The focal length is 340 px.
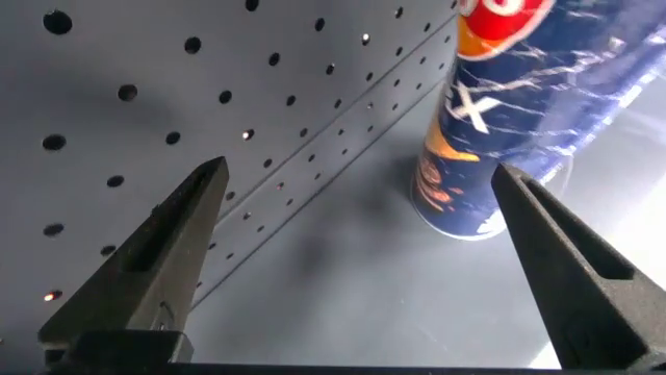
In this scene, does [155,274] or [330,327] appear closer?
[155,274]

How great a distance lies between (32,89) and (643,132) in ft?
1.067

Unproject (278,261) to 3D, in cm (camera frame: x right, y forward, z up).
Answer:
(-3.5, 22.1, -4.5)

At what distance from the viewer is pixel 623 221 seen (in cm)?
20.9

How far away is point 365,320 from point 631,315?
14.8cm

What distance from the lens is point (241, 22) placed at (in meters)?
0.118

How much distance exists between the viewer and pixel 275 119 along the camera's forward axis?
16.1 centimetres

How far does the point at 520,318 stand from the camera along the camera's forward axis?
0.190 meters

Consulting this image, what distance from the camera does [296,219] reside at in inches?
9.11

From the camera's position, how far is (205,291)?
212 mm

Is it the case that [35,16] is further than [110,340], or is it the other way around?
[35,16]

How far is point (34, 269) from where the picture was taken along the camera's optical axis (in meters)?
0.122

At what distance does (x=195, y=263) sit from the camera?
0.095m

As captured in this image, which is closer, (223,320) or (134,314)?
(134,314)

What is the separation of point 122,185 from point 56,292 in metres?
0.054

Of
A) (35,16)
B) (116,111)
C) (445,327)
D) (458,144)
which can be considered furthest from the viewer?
(445,327)

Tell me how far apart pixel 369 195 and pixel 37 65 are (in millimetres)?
180

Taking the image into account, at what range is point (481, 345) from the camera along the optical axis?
186 mm

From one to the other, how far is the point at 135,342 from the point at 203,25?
95mm

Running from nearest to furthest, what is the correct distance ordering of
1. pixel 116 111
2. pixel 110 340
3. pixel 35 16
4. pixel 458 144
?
pixel 110 340
pixel 35 16
pixel 116 111
pixel 458 144

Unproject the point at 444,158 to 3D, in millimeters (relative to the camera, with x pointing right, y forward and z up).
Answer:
(53, 161, 16)

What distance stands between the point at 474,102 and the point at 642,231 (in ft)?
0.545

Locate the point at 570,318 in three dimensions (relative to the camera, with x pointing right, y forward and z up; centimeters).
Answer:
(5.6, 7.9, -3.0)
